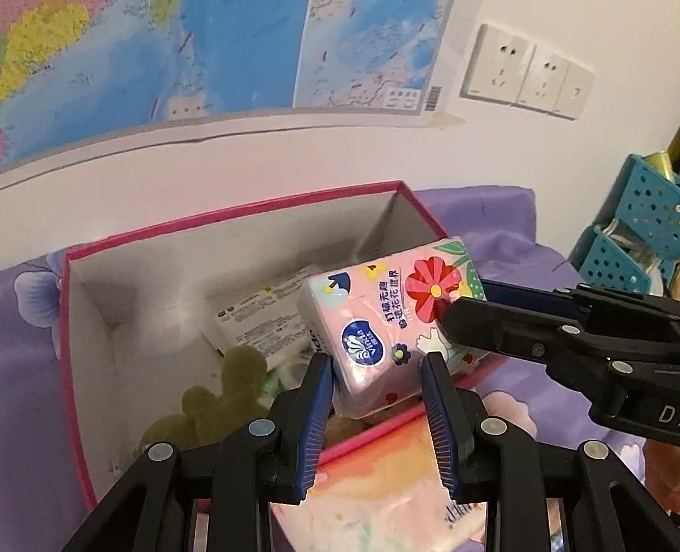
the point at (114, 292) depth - 23.4 cm
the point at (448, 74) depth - 28.7 cm
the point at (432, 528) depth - 15.3 cm
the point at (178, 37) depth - 18.3 cm
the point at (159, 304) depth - 27.2 cm
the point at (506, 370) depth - 29.5 cm
